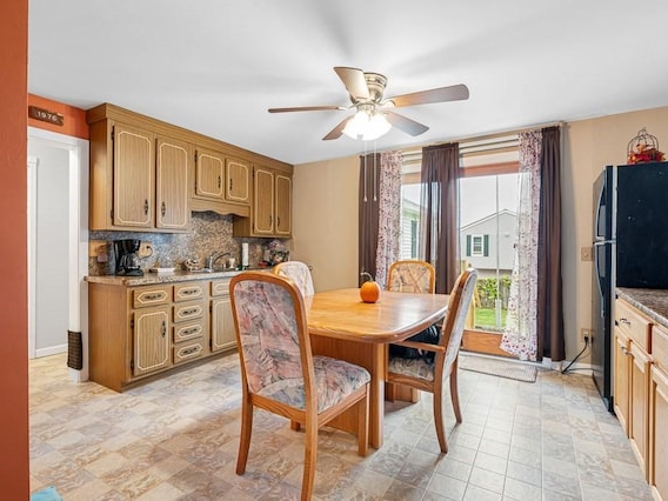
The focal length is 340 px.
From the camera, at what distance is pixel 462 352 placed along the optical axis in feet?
12.3

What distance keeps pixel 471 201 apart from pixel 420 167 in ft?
2.31

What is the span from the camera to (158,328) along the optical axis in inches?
115

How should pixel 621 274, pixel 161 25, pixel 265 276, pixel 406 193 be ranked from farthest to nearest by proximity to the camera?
1. pixel 406 193
2. pixel 621 274
3. pixel 161 25
4. pixel 265 276

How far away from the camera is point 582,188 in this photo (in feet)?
10.5

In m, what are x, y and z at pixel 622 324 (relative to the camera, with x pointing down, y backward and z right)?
(0.43, -2.03, 1.69)

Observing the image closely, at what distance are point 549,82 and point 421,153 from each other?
1.51 metres

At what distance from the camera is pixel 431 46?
2.04m

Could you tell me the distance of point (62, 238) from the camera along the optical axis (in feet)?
12.2

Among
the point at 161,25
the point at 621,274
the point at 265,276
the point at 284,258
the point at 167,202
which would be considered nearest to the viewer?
the point at 265,276

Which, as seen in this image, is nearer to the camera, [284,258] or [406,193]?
[406,193]

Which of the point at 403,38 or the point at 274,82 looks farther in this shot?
the point at 274,82

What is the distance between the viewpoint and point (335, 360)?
1.95m

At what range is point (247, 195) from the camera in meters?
4.23

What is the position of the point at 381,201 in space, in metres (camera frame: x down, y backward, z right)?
(-0.58, -4.07, 0.56)

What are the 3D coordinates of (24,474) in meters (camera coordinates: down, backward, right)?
(0.51, -0.77, -0.71)

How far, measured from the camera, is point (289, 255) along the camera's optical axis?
4.99 metres

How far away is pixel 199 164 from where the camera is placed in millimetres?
3630

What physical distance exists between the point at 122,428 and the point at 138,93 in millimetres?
2430

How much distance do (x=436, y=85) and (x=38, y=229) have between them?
13.5 feet

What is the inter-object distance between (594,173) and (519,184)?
1.98ft

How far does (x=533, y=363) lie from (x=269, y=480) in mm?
2788

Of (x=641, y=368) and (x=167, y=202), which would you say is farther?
(x=167, y=202)
